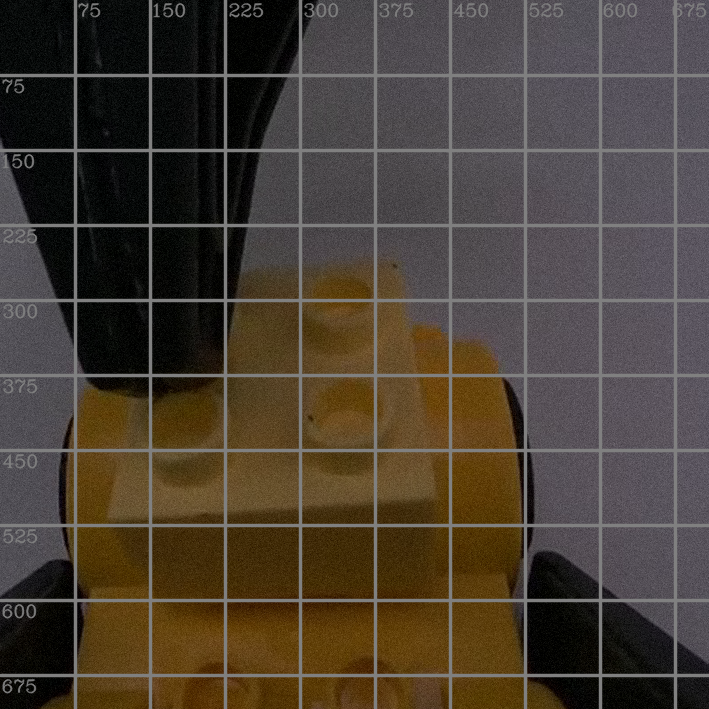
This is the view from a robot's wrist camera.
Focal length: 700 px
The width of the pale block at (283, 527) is 3.3 cm.
